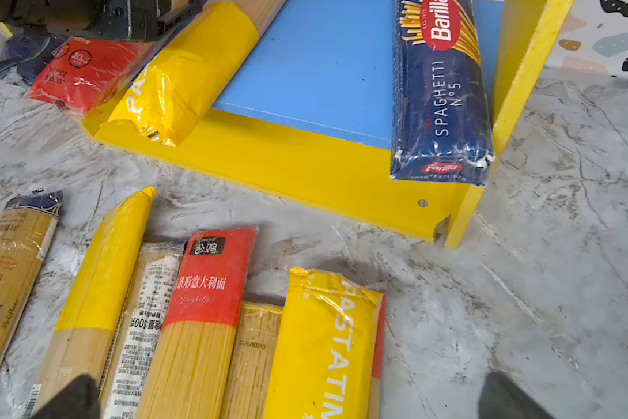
**gripper has to go right for the red-ended pack seen at (93, 68)? Answer yes or no.**
no

**teleop check: sideways distance from claw to the dark blue Barilla pack seen at (442, 145)?**
right by 10.6 centimetres

**For alignment with the red-ended pack seen at (93, 68), how much vertical motion in the tool frame does the gripper need?**
up by 0.4 centimetres

